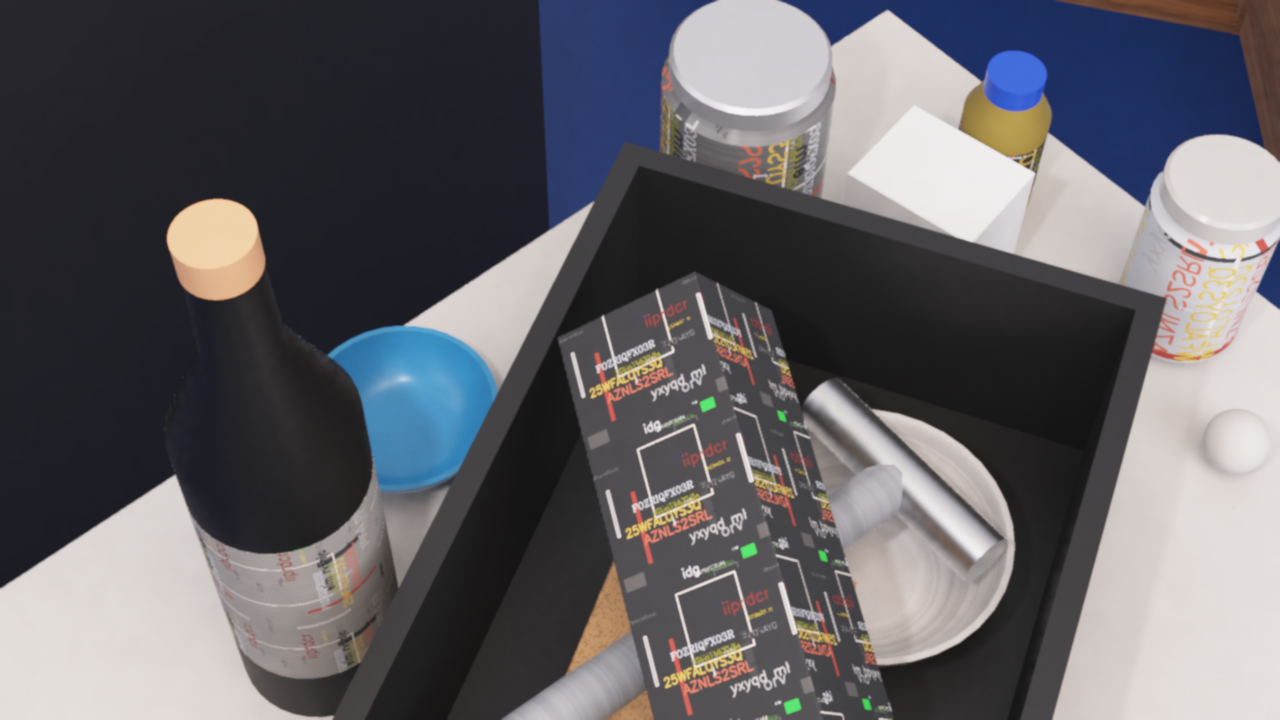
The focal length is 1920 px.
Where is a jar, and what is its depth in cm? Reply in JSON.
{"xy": [1206, 242], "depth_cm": 90.9}
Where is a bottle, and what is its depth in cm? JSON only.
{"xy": [275, 473], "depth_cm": 71.1}
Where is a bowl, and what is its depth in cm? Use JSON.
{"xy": [417, 402], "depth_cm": 96.4}
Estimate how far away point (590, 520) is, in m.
0.926
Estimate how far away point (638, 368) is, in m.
0.770
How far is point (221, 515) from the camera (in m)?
0.728
